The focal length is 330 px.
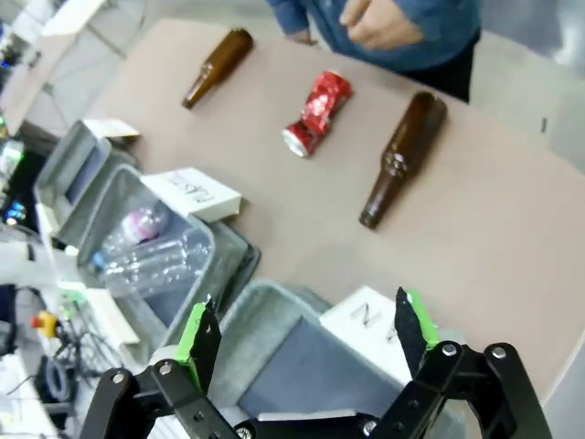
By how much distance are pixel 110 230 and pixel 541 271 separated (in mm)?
671

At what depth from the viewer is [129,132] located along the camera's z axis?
2.115 ft

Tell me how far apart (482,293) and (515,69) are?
1.48m

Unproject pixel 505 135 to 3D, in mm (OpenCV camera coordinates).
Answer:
(288, -123, 385)

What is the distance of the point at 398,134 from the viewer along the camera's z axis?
39.8cm

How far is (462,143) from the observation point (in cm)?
40.7

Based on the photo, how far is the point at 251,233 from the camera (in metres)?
0.49

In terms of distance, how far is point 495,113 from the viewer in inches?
48.57

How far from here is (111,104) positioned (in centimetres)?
78.0

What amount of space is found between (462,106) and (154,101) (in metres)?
0.64

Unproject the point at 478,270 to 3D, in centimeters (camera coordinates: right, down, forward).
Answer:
(21.9, 5.4, 35.7)

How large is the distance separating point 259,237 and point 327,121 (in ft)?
0.65

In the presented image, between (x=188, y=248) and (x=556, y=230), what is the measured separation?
1.604 ft

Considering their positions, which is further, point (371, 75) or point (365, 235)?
point (371, 75)

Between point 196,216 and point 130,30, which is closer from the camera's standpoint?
point 196,216

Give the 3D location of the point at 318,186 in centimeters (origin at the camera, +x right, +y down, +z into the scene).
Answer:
(3.1, -5.5, 47.0)

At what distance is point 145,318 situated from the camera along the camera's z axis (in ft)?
1.61

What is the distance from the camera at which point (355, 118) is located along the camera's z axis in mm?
480

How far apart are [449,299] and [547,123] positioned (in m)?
1.32

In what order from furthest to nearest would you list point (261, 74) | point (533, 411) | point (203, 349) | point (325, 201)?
1. point (261, 74)
2. point (325, 201)
3. point (203, 349)
4. point (533, 411)

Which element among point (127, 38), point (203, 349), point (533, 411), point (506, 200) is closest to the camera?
point (533, 411)

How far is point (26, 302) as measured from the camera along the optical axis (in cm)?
166.3

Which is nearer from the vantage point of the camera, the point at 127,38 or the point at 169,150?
the point at 169,150
